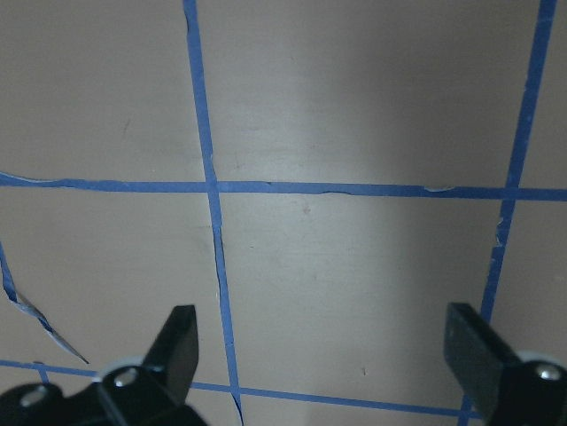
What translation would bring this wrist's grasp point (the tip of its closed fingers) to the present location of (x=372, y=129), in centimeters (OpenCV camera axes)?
(5.0, -10.1, 15.4)

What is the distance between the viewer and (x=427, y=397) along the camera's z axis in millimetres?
410

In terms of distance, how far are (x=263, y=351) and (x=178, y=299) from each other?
101mm

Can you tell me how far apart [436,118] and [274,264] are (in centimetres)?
18.4

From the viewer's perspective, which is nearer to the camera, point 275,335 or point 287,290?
point 287,290

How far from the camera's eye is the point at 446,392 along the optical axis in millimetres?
404

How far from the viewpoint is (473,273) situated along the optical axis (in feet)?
1.142

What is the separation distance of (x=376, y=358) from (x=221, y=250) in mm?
182

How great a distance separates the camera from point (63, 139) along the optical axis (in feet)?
1.179

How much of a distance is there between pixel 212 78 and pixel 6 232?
27.2cm

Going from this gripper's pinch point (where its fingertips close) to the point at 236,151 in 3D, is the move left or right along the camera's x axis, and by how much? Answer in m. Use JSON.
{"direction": "left", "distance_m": 0.055}

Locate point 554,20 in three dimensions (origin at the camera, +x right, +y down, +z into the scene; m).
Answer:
(0.171, -0.123, 0.267)

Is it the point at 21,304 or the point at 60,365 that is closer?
the point at 21,304

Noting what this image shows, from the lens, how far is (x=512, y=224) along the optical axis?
0.326 m

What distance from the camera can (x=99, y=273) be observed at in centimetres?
41.4

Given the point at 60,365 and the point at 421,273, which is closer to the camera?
the point at 421,273

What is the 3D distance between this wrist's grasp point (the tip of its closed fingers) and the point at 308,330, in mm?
253

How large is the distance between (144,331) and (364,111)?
31.7 centimetres

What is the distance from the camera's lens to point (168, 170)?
355 millimetres

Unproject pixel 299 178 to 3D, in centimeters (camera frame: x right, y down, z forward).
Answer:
(0.7, -2.7, 33.9)

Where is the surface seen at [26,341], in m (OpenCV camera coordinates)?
(-0.304, 0.149, 0.474)

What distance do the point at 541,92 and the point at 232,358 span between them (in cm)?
36.2

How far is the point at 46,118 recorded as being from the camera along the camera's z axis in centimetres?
35.4

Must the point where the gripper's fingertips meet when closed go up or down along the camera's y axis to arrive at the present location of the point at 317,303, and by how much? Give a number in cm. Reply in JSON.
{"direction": "down", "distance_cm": 4.7}

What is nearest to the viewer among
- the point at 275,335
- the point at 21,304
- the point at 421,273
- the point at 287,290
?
the point at 421,273

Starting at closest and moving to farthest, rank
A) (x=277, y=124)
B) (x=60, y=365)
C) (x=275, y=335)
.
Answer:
(x=277, y=124) → (x=275, y=335) → (x=60, y=365)

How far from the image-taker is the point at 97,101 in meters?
0.340
